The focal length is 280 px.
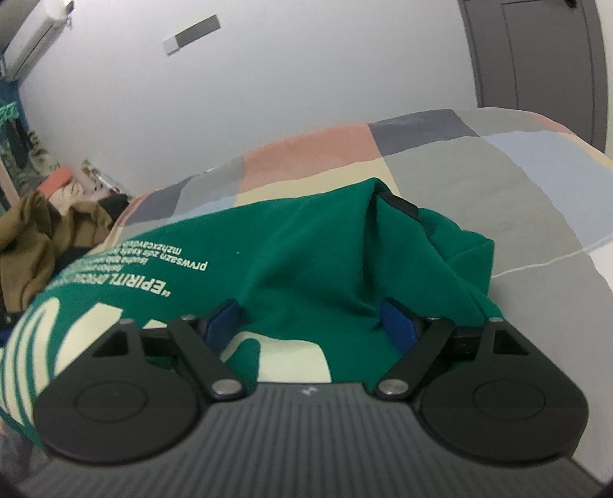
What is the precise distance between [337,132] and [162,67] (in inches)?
56.12

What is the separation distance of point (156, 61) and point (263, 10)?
68.3 cm

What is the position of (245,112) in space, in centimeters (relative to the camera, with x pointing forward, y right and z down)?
(147.6, -37.6, -70.9)

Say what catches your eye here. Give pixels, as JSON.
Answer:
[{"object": "sweatshirt", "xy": [306, 245]}, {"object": "brown garment", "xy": [34, 238]}]

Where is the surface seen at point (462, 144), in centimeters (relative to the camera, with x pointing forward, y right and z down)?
(38.5, 23.6, -14.6)

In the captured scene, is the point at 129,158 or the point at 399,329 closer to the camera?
the point at 399,329

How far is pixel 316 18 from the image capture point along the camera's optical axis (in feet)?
3.811

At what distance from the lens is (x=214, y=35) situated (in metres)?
1.199

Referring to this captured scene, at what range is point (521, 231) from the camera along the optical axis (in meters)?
0.225

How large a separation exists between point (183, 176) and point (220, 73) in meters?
0.710

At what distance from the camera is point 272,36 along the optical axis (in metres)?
1.222

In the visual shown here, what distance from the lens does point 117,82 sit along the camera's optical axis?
1295 mm

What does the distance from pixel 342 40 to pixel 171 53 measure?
963mm

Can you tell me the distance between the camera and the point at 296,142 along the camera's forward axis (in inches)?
21.60

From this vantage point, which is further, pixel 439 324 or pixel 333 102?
pixel 333 102

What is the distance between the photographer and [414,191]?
329mm

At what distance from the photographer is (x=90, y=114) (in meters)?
1.391

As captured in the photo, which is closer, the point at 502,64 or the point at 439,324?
the point at 439,324
